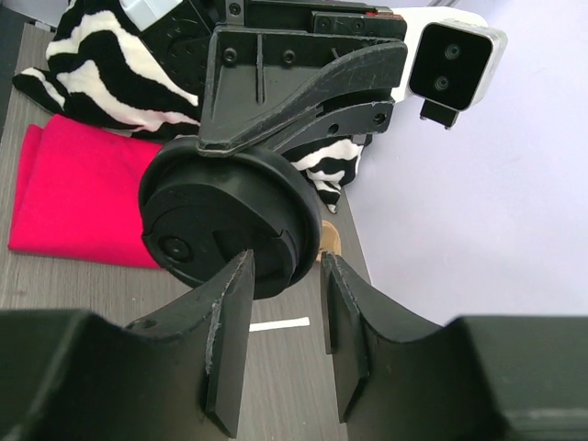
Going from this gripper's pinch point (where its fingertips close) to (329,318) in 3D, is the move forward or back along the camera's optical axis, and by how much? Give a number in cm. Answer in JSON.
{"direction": "back", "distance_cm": 2.8}

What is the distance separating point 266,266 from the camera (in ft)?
0.52

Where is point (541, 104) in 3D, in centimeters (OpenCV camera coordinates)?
(41.8, -19.6, 60.4)

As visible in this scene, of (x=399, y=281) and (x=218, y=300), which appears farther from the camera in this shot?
(x=399, y=281)

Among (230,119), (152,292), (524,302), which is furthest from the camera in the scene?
(524,302)

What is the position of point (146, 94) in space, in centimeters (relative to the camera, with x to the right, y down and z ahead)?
(-22.8, -19.3, 54.7)

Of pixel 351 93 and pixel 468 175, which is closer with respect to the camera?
pixel 351 93

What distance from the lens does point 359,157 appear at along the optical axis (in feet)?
2.82

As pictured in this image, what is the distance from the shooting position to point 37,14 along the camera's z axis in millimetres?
646

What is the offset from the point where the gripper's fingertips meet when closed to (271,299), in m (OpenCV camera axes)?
(-0.040, 0.125, 0.494)

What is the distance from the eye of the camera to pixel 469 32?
19.6cm

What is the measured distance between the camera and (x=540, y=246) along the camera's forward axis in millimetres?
581

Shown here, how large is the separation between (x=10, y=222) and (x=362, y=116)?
47.3 cm

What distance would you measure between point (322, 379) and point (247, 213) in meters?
0.57

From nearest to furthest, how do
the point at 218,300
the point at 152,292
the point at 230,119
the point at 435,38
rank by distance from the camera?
the point at 218,300
the point at 230,119
the point at 435,38
the point at 152,292

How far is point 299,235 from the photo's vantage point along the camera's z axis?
0.512ft

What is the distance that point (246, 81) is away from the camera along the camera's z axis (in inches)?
6.80

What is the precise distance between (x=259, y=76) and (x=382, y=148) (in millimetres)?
736

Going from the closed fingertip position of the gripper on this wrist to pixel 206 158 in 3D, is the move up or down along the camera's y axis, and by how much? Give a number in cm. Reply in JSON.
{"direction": "up", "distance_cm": 4.3}

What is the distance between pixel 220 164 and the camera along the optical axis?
0.14 meters

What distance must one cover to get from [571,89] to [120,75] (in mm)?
703

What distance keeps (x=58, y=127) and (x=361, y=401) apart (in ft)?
1.97

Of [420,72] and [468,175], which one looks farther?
[468,175]

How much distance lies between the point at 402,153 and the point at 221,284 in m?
0.77

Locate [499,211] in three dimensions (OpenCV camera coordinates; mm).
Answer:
(363, -15, 637)

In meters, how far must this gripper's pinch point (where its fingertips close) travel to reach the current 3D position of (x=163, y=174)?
0.07

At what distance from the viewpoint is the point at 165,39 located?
264mm
